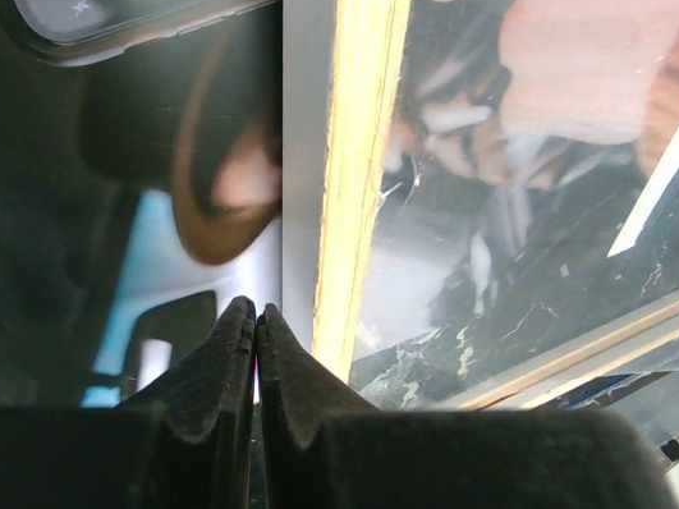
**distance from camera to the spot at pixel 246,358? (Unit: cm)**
I'd say 9.9 cm.

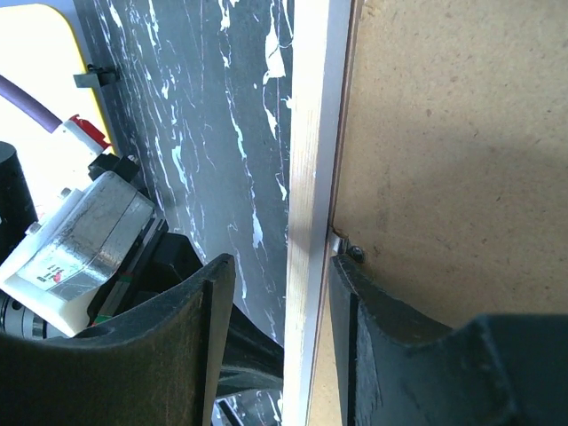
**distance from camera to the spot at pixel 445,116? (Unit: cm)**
I'd say 9.3 cm.

